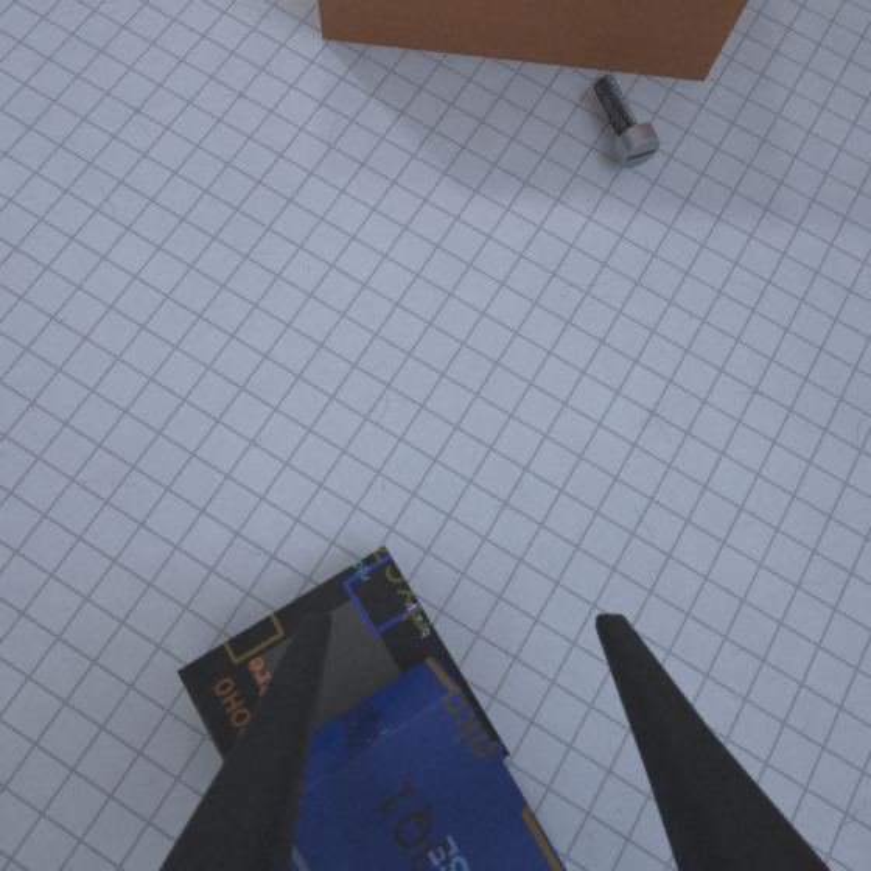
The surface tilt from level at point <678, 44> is 90 degrees.
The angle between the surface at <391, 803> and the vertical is 79 degrees.
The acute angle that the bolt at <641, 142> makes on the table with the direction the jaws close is 69 degrees.
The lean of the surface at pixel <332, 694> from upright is 90 degrees.
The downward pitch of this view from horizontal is 74 degrees.
